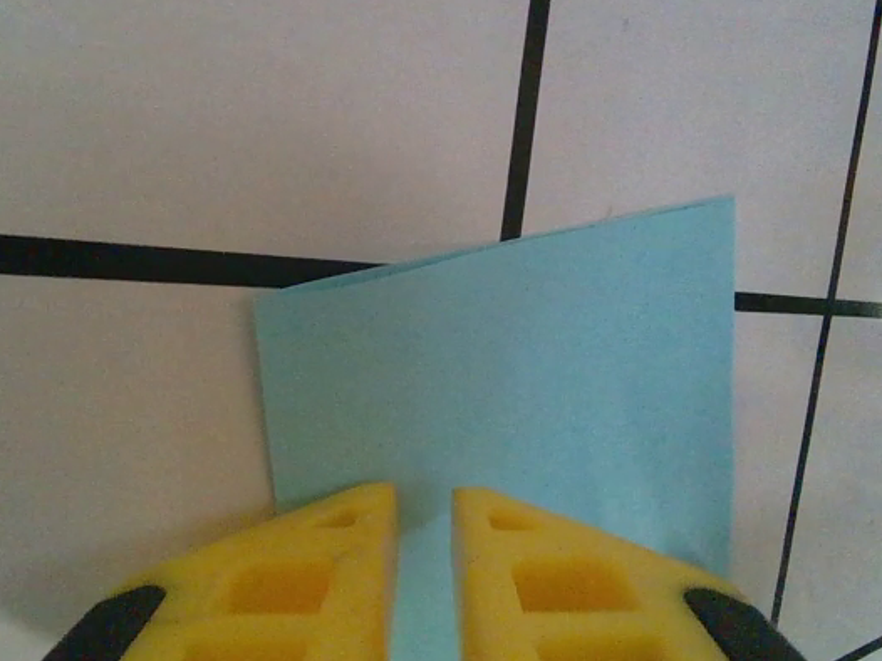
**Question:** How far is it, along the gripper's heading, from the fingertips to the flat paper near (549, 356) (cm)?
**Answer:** Something like 2.2 cm.

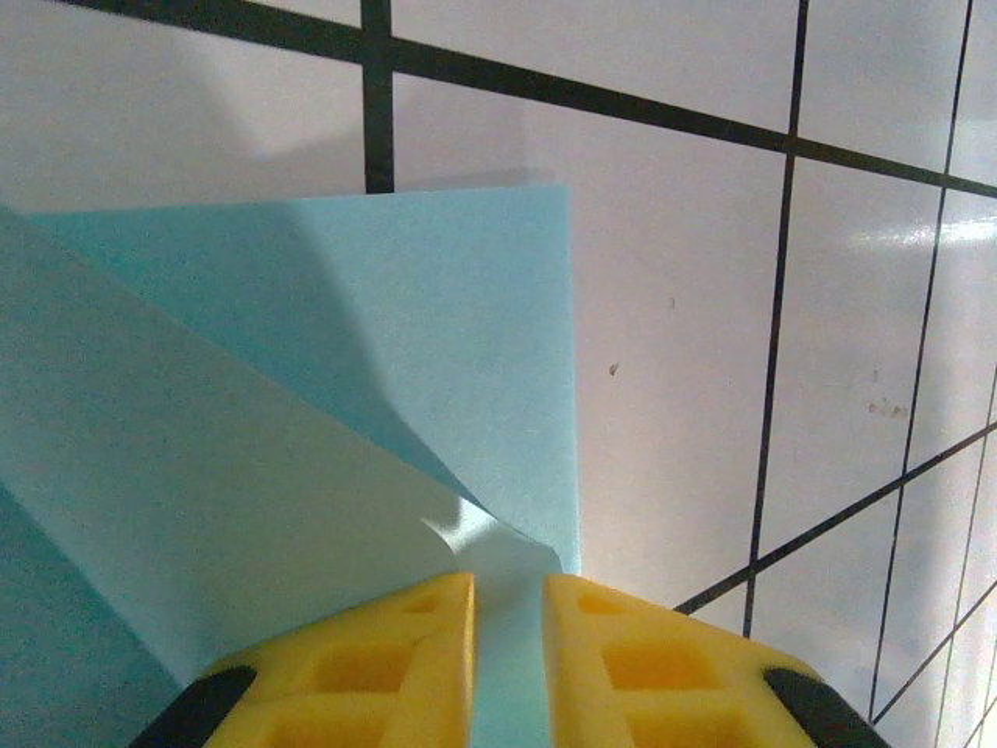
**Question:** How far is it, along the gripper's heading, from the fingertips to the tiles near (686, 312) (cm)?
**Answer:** Something like 4.3 cm.

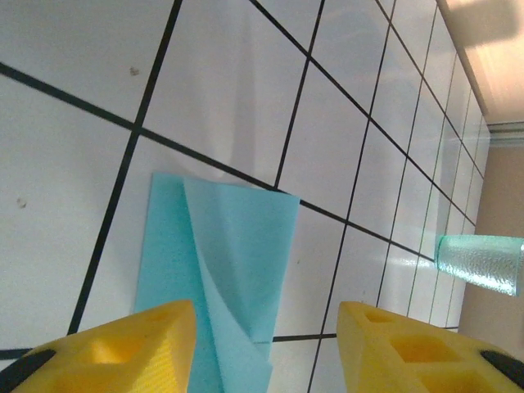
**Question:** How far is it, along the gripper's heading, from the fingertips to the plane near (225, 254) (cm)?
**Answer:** Something like 8.8 cm.

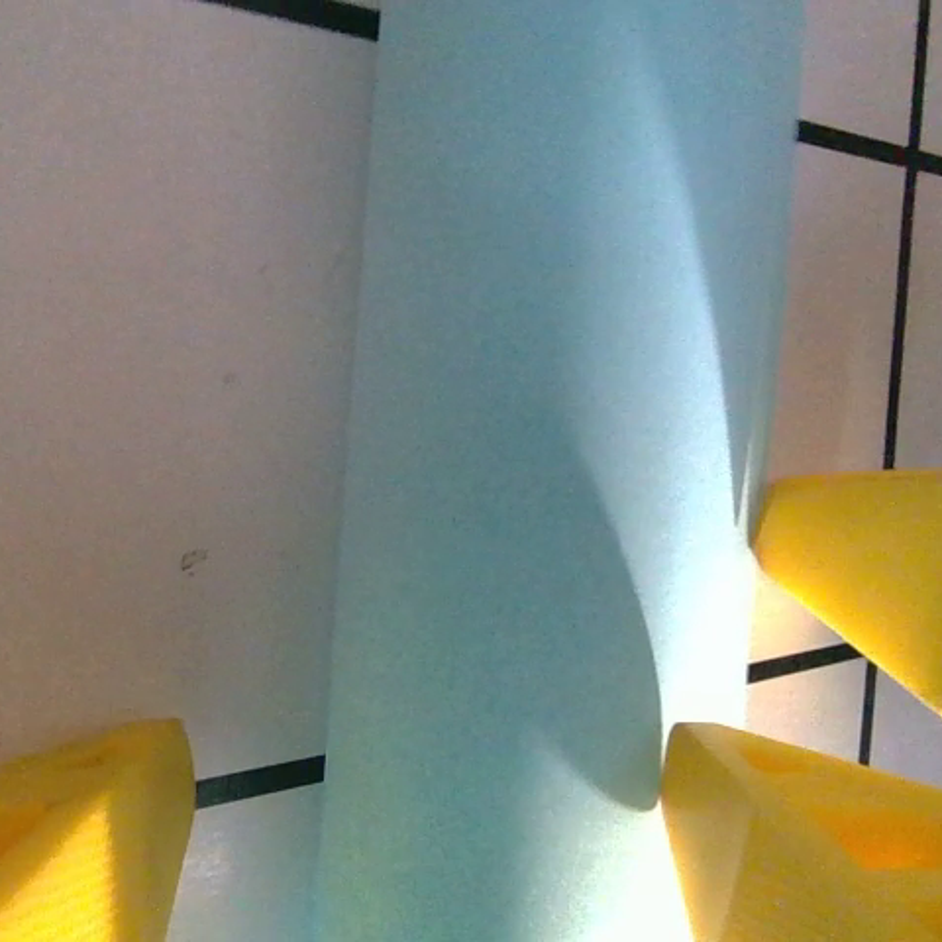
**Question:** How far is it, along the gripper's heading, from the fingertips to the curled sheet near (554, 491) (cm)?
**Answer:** Something like 2.6 cm.

